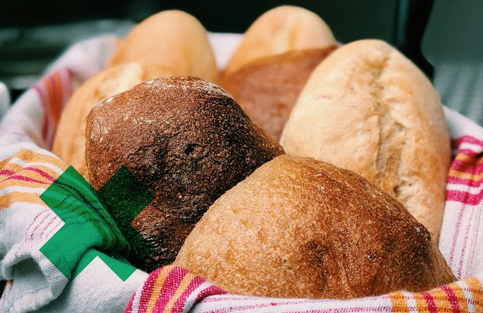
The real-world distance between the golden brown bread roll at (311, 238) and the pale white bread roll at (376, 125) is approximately 10.5 cm.
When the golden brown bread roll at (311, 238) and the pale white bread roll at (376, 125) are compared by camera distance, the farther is the pale white bread roll.
